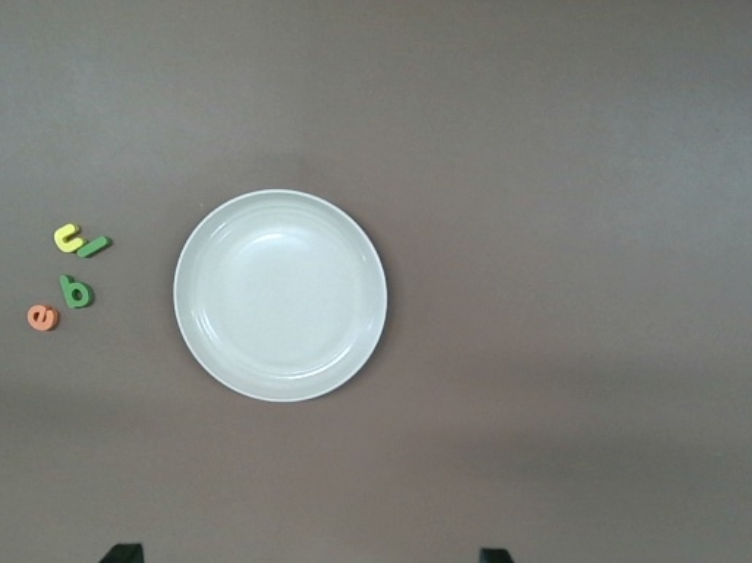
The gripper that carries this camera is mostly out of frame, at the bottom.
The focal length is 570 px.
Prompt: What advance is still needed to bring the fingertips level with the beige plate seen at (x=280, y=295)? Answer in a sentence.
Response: In the gripper's forward direction, the gap from the tips to the beige plate seen at (x=280, y=295) measures 39.8cm.

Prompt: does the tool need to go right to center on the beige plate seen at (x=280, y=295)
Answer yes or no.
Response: no

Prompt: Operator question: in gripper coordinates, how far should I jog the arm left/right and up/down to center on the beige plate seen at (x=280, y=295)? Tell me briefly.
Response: It's 5.7cm left and 7.1cm up.

